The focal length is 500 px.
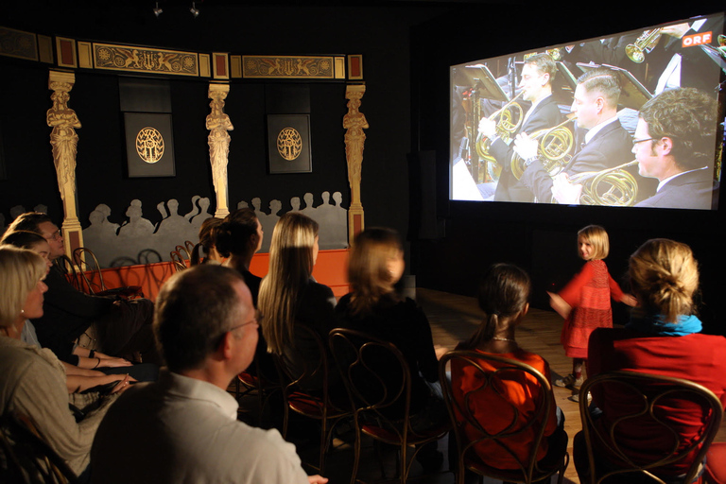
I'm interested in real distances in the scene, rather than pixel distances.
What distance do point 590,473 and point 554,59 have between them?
4.77m

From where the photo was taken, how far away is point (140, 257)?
580 centimetres

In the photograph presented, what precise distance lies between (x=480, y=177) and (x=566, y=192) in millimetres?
1240

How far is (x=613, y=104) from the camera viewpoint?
4.79m

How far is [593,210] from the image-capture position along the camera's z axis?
5.07m

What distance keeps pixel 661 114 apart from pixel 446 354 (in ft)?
13.2

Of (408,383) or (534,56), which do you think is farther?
(534,56)

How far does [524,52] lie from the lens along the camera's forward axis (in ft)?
18.4

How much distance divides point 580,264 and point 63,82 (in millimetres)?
5780

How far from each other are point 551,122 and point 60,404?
5188 mm

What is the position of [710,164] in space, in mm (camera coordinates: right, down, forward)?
(2936, -659, 4199)

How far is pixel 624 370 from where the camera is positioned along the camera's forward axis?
4.73 feet

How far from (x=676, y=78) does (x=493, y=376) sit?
13.2 feet

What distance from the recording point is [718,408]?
1.29 meters

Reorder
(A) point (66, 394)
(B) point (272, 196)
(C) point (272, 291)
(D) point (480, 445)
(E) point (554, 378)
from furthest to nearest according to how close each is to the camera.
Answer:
1. (B) point (272, 196)
2. (E) point (554, 378)
3. (C) point (272, 291)
4. (D) point (480, 445)
5. (A) point (66, 394)

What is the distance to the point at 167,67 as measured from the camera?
19.2ft

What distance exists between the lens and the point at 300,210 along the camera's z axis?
6777mm

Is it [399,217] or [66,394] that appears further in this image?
[399,217]

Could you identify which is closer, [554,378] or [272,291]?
[272,291]

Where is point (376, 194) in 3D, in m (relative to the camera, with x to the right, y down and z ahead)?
(0.20, -0.69, 7.13)

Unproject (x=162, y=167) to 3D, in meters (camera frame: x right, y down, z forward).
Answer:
(-2.41, -0.89, 5.97)

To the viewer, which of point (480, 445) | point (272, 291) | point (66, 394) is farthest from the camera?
point (272, 291)

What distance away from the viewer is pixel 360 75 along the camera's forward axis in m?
6.75
